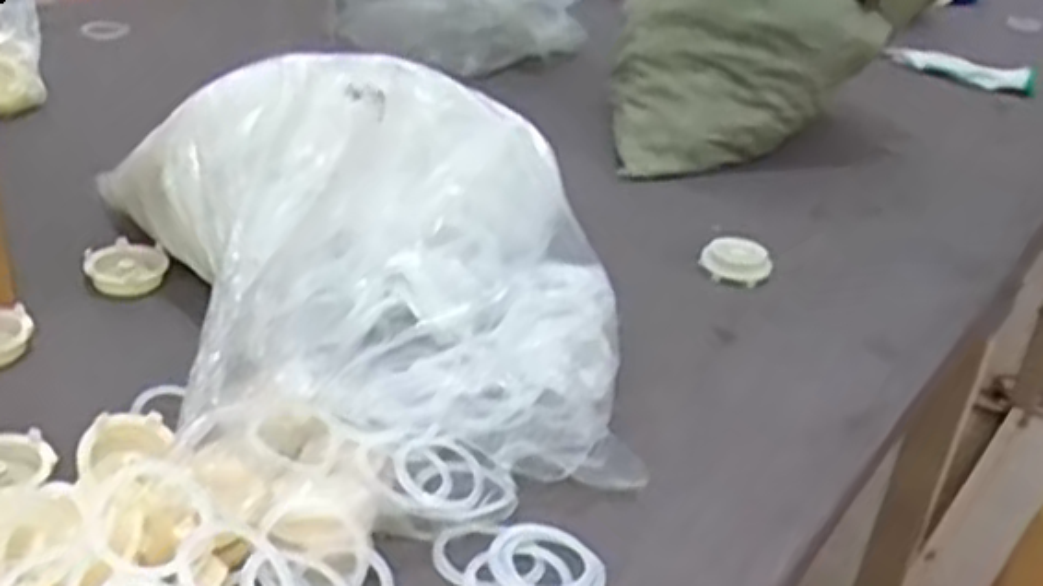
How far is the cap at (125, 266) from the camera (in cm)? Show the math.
Endpoints: (82, 266), (169, 266)
True size ≈ 6.6 cm
Size in the image = 169 − 82 = 87 px
Focal length ≈ 1100 px
Depth = focal length × true size ÷ size in the image = 1100 × 6.6 ÷ 87 = 83.4 cm
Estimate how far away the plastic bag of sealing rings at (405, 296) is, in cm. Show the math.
Endpoints: (100, 176), (646, 482)
True size ≈ 41.5 cm
Size in the image = √((646 − 100)² + (482 − 176)²) = 626 px
Depth = focal length × true size ÷ size in the image = 1100 × 41.5 ÷ 626 = 72.9 cm
